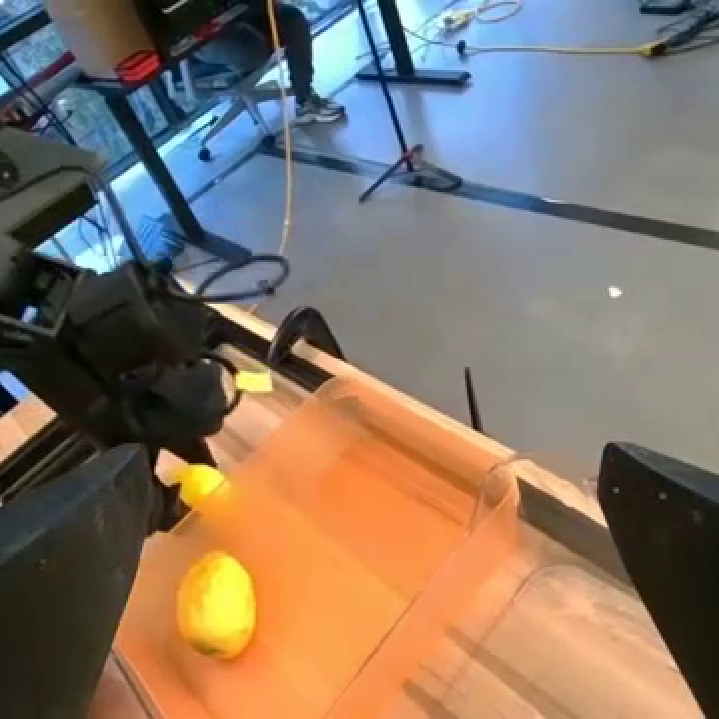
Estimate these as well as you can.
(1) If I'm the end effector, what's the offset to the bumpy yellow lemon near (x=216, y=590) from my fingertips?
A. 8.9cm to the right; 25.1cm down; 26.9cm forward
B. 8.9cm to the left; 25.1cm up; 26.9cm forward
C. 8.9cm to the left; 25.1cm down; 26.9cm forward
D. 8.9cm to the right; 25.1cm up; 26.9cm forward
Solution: C
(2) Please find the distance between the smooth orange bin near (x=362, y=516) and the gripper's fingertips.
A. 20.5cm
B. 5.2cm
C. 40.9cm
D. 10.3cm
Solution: C
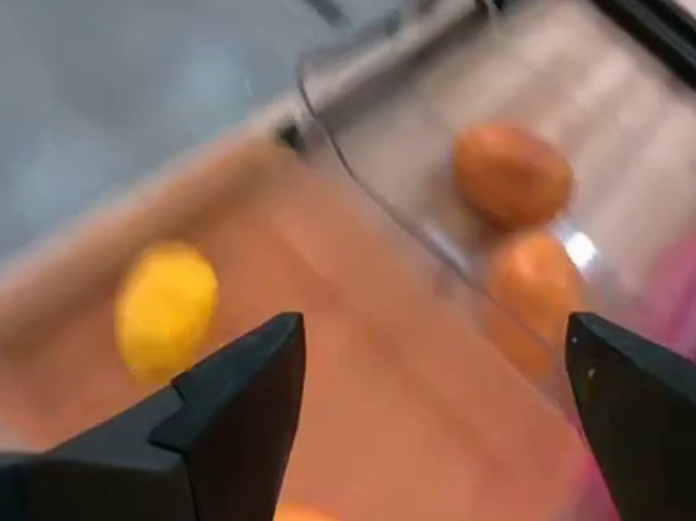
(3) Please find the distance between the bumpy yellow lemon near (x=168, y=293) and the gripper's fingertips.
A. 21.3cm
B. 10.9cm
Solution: A
